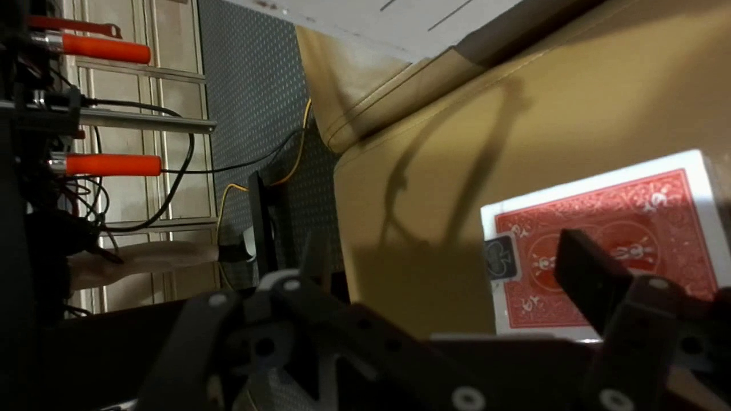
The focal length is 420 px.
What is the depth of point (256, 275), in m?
1.529
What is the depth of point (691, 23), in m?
0.184
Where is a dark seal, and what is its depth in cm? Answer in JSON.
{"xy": [501, 258], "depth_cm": 19.9}
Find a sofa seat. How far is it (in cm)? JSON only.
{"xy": [582, 119], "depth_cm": 21.9}
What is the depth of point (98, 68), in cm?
171.4
